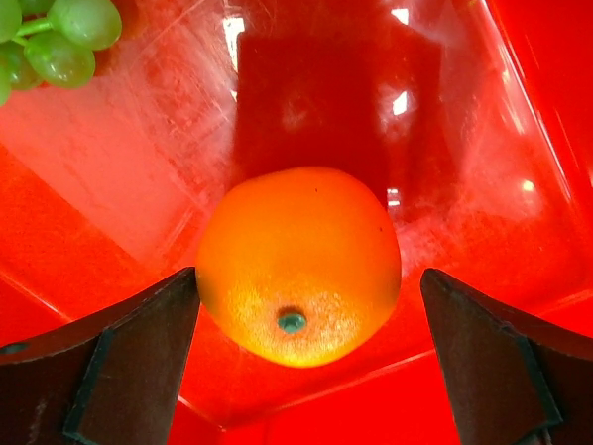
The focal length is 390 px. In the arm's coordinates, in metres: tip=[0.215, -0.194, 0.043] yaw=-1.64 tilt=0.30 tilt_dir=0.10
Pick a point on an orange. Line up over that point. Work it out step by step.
Orange: pixel (298, 261)
Spot straight below the gripper: (313, 280)
Gap right in the picture ≈ -0.004 m
Gap up in the picture ≈ 0.024 m
Picture right, in the arm's axes = (cos(yaw), sin(yaw)) = (cos(-1.64), sin(-1.64)) = (-0.069, -0.998)
Picture up, in the arm's axes = (-sin(yaw), cos(yaw)) = (0.998, -0.069)
Move = gap right × picture right + gap up × picture up = -0.004 × (-0.069, -0.998) + 0.024 × (0.998, -0.069) = (0.024, 0.002) m
Target = tip + move = (0.215, -0.194) + (0.024, 0.002) = (0.239, -0.192) m
Distance to move = √(0.024² + 0.002²) = 0.024 m
Already lined up (within 0.02 m)? 0.024 ≥ 0.02, so no
